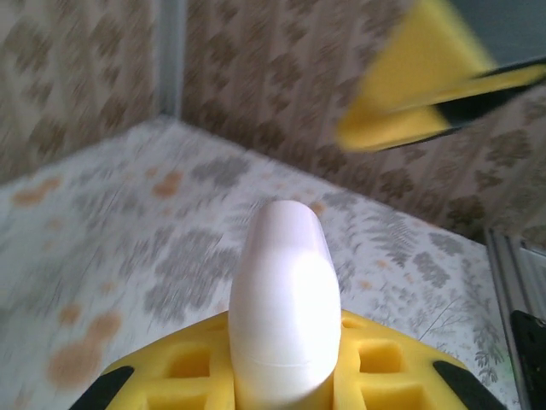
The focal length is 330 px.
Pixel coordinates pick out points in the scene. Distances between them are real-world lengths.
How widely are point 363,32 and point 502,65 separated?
0.522 metres

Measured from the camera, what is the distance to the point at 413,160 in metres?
0.634

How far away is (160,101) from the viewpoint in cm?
75.5

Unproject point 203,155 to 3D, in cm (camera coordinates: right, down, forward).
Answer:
(-13.9, -9.7, 63.9)

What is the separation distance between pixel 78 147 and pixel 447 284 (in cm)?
66.7

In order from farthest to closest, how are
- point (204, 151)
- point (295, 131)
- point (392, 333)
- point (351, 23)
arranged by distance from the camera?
point (295, 131) > point (204, 151) > point (351, 23) > point (392, 333)

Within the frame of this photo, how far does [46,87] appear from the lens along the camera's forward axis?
0.503 meters

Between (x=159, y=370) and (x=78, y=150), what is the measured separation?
2.157 feet

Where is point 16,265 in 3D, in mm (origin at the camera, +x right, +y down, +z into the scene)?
(-291, 67, 369)

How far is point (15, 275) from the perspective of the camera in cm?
36.0

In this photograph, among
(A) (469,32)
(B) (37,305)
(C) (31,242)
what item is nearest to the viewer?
(A) (469,32)

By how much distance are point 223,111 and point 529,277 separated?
0.662 m

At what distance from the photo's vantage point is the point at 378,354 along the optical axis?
0.068 meters

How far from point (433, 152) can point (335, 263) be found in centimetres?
30.5

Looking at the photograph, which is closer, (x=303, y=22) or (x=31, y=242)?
(x=31, y=242)

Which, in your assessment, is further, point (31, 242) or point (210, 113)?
point (210, 113)

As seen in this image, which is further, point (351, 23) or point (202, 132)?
point (202, 132)

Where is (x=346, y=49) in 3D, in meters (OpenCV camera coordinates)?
(0.125, -0.273, 0.582)

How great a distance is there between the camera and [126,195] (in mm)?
502

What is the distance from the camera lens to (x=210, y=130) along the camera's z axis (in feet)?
2.556

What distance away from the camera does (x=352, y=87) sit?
610 mm

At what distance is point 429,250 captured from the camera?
0.552m

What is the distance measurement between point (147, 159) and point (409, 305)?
0.484 m
